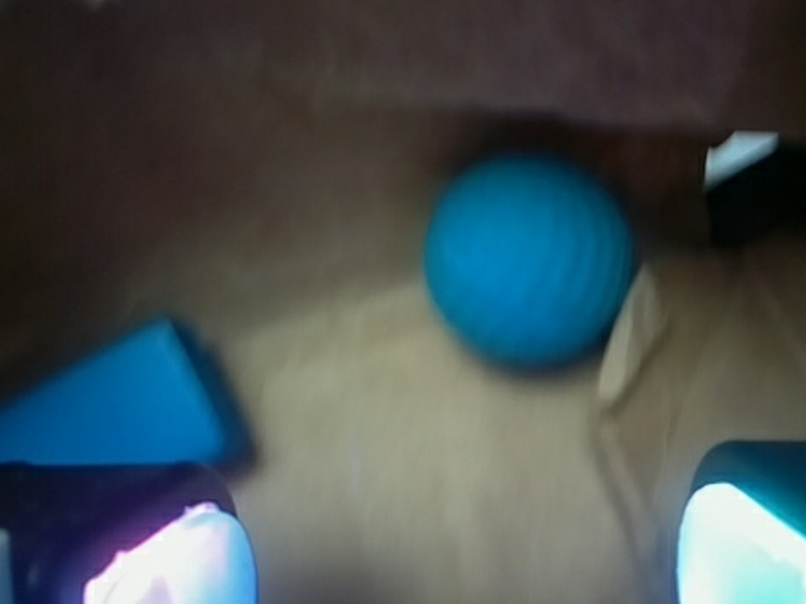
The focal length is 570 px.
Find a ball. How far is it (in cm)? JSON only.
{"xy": [527, 254], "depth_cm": 9.3}
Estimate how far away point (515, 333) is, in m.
0.096
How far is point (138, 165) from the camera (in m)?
0.101
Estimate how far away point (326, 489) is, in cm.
11.2
